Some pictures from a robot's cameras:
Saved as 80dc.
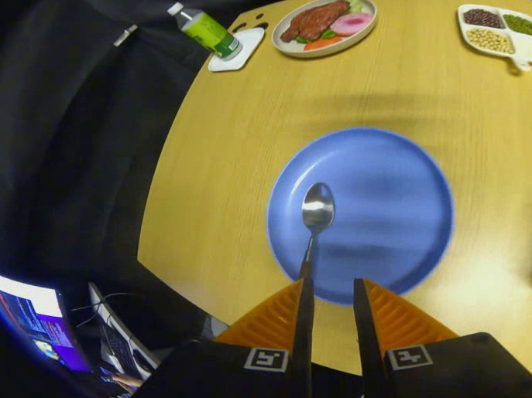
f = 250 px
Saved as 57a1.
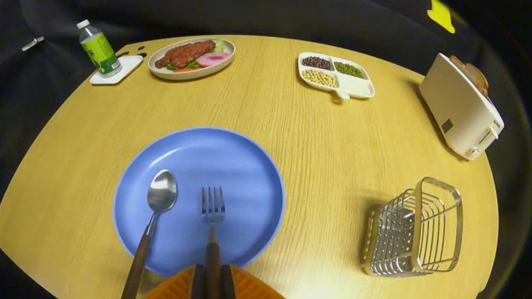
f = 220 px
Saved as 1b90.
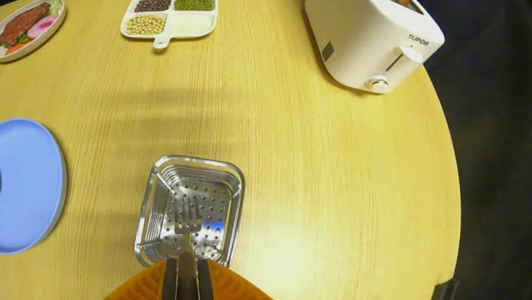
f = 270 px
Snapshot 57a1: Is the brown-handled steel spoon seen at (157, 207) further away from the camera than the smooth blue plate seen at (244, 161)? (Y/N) N.
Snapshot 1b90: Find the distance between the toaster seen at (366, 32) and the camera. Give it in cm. Approximately 26.0 cm.
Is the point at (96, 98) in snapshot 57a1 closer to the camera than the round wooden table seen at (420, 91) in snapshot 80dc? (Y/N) N.
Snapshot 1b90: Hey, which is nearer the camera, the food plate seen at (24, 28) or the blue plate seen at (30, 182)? The blue plate.
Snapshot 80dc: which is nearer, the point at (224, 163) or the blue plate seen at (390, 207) The blue plate seen at (390, 207).
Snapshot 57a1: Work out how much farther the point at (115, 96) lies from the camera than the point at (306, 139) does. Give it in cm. Approximately 7.4 cm.
